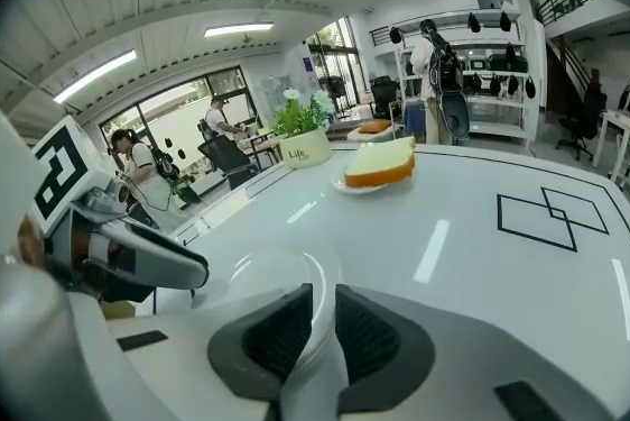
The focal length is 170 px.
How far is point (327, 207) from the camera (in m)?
0.24
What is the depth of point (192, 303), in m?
0.15
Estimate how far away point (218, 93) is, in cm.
321.8
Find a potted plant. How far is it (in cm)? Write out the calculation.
Location: (304, 146)
Opposite edges: (300, 167), (304, 105)
Size in pixels = sqrt((304 - 300)^2 + (167 - 105)^2) = 62 px
True size: about 14.1 cm
Distance = focal length * true size / size in pixels = 170 * 14.1 / 62 = 38.7 cm
